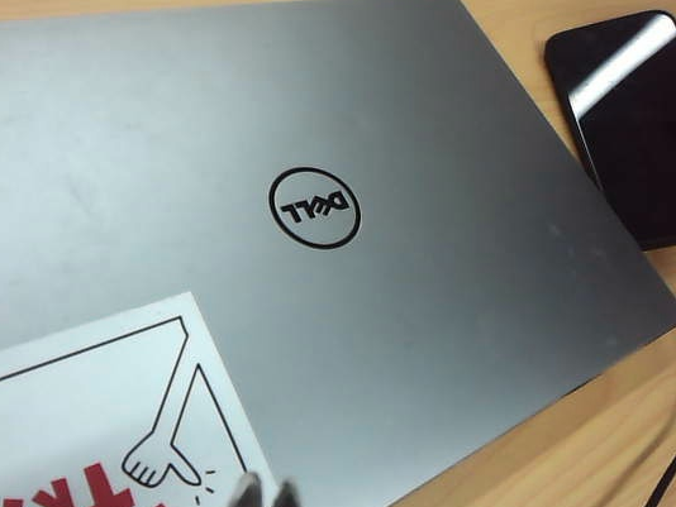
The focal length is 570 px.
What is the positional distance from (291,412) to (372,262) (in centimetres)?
7.3

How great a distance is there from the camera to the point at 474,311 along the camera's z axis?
0.243m

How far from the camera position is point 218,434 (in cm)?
18.1

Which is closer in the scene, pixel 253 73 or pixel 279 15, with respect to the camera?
pixel 253 73

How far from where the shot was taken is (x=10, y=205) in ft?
0.632

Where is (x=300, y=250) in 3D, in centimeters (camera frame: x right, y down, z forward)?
(-1.5, -0.1, 22.6)

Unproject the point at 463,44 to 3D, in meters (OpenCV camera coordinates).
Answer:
(0.071, -0.118, 0.334)

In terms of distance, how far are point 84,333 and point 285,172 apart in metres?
0.104

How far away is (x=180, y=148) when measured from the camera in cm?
22.9

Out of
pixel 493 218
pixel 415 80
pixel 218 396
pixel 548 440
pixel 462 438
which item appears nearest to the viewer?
pixel 218 396

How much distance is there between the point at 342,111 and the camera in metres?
0.272

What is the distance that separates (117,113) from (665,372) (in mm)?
284

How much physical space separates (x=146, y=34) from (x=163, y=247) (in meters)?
0.105

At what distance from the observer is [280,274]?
21.7 centimetres

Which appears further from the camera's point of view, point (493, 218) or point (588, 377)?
point (493, 218)

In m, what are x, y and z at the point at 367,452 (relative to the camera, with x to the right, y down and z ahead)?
(0.010, 0.069, 0.196)

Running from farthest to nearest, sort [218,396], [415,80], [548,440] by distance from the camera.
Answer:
[415,80] > [548,440] > [218,396]

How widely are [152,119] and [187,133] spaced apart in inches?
0.57

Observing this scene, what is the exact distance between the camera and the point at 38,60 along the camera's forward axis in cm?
22.5

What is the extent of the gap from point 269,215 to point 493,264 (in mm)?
104

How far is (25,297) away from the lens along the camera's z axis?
0.180 metres

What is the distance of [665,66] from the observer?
367mm

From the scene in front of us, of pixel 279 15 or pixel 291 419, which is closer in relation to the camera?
pixel 291 419
